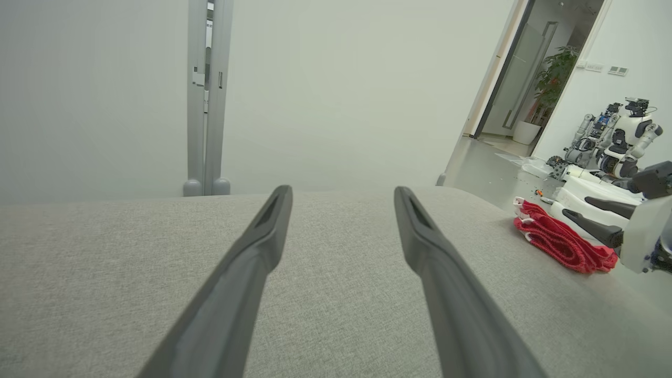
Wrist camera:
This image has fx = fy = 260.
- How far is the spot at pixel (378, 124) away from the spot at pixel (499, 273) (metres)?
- About 0.609 m
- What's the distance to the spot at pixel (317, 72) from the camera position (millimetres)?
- About 665 mm
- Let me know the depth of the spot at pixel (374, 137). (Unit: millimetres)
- About 865 mm
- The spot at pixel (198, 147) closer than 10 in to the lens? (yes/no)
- No
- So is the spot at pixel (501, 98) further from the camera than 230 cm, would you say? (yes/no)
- Yes
